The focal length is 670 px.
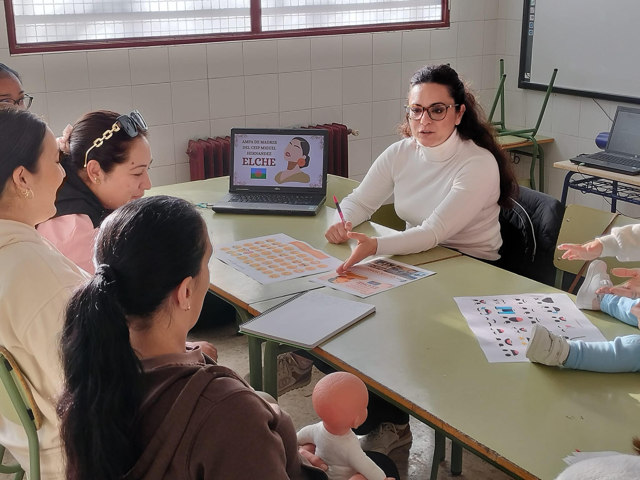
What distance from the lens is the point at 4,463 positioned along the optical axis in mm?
2383

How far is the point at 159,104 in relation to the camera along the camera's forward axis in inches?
159

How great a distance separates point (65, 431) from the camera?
100 cm

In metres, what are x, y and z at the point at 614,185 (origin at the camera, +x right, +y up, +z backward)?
(1.85, 0.34, -4.19)

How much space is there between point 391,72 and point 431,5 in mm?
677

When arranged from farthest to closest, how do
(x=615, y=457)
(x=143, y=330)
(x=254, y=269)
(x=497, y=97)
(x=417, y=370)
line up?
(x=497, y=97) → (x=254, y=269) → (x=417, y=370) → (x=143, y=330) → (x=615, y=457)

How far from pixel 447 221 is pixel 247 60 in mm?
2404

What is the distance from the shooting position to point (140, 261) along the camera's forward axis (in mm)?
1023

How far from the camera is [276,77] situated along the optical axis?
445cm

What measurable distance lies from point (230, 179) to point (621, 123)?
275cm

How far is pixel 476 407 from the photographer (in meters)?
1.38

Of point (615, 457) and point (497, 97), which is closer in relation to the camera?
point (615, 457)

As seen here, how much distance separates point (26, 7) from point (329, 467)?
124 inches

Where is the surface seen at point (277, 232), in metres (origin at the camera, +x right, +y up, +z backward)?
(-0.16, 0.03, -2.54)

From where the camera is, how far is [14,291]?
133cm

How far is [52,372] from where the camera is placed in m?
1.36

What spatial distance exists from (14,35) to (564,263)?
9.69ft

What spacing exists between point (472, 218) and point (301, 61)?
2.47 metres

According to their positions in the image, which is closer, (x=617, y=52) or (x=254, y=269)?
(x=254, y=269)

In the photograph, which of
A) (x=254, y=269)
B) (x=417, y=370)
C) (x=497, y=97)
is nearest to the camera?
(x=417, y=370)

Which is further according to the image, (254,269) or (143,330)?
(254,269)

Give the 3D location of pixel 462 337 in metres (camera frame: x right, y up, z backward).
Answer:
(0.36, -0.25, -1.68)

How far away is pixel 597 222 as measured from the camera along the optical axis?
7.52 feet
